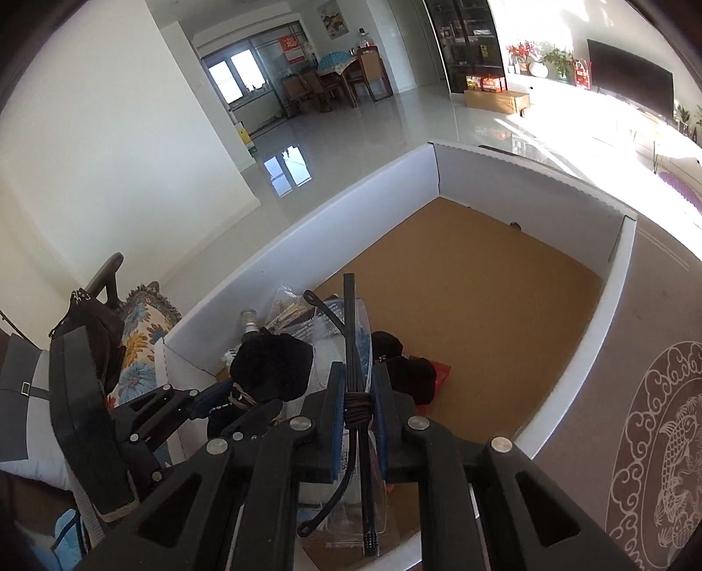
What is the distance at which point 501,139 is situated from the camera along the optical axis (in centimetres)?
158.8

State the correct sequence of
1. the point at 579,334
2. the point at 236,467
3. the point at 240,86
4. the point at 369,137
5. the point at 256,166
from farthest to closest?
the point at 240,86 → the point at 256,166 → the point at 369,137 → the point at 579,334 → the point at 236,467

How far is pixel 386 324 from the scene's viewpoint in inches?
12.06

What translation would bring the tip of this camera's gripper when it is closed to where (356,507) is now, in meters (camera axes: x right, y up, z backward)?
(0.000, -0.122, -0.035)

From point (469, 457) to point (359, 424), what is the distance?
51 millimetres

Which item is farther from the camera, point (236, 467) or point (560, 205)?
point (560, 205)

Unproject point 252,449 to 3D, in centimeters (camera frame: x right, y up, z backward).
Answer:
(-3.1, -4.5, -6.9)

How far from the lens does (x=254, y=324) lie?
0.302m

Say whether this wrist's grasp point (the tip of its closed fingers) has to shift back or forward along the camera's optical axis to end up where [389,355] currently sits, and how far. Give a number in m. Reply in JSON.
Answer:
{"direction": "forward", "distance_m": 0.107}

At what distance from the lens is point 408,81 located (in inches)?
125.31

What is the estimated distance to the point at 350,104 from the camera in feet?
10.935

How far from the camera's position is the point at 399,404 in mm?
90

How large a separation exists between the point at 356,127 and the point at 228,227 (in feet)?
6.178

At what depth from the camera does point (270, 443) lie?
0.066m

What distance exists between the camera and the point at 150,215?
137.0 cm

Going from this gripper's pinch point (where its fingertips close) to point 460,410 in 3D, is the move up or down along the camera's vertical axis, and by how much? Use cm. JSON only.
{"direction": "down", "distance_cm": 6.4}

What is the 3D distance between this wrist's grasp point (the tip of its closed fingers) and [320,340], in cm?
12.9

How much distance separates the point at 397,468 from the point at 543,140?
234.6cm

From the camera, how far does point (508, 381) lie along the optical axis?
22.1cm

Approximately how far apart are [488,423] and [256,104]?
525.8cm

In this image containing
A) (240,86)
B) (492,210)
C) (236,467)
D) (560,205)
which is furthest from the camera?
(240,86)

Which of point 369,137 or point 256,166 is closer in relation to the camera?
point 369,137

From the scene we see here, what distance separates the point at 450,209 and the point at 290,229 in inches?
9.67

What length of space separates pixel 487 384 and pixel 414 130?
2533mm

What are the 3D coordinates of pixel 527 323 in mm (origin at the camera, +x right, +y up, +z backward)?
(185, -23, -247)

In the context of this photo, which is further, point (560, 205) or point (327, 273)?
point (327, 273)

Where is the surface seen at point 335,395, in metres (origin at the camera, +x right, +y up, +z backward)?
(-0.007, -0.035, -0.096)
